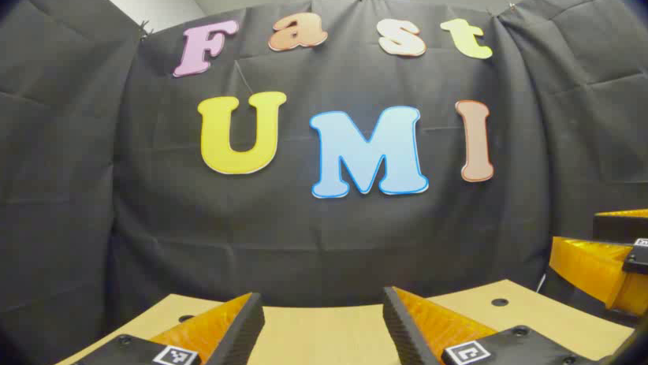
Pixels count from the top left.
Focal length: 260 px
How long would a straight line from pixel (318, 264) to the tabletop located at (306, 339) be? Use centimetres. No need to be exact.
About 27 centimetres apart.
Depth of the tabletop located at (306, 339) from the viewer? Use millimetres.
Close to 494 millimetres.
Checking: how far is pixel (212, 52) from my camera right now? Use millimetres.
Depth: 746 millimetres.
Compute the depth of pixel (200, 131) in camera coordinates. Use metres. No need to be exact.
The depth is 0.73 metres.
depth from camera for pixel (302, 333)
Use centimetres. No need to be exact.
Pixel (302, 333) sits about 52 centimetres away.
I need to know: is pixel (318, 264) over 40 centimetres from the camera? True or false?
true
